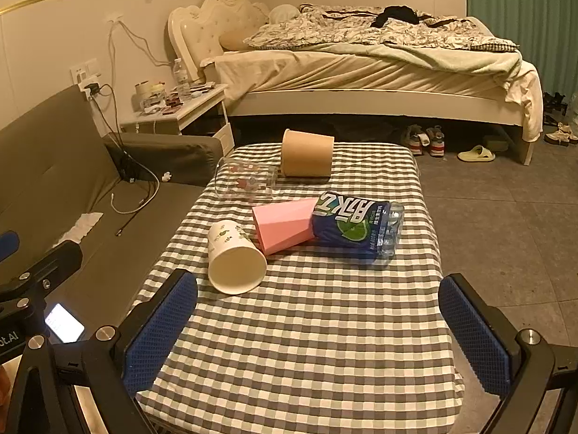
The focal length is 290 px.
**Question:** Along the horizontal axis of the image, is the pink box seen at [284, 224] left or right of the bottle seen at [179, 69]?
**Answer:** Right.

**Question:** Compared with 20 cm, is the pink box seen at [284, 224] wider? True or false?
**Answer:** False.

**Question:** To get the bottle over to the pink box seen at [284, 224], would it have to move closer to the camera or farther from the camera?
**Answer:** Closer.

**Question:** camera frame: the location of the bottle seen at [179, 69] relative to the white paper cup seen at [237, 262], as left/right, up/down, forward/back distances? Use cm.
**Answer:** 54.5 cm to the left, then 63.2 cm up, then 82.0 cm forward.

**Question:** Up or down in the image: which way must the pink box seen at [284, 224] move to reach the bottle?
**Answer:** Up.

